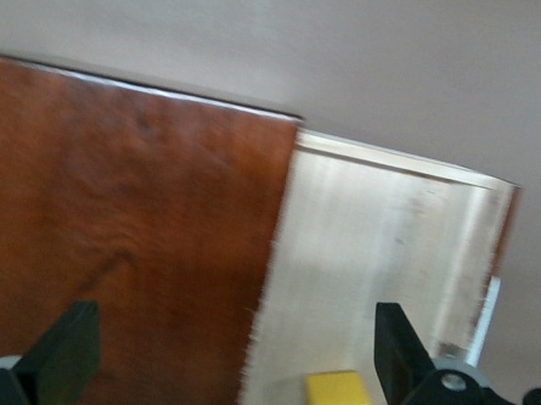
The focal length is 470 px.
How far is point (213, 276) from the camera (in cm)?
32.4
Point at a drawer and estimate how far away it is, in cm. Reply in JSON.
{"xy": [385, 240], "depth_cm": 42.5}
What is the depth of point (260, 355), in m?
0.428
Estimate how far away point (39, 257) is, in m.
0.316
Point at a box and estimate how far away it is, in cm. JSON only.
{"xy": [68, 228], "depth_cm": 31.5}
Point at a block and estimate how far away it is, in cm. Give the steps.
Pixel: (339, 395)
Endpoints: (306, 396), (367, 396)
Size in the image = 367 - 306 = 61 px
Real size: about 5.3 cm
Distance from the camera = focal length * real size / size in the image = 470 * 5.3 / 61 = 40.8 cm
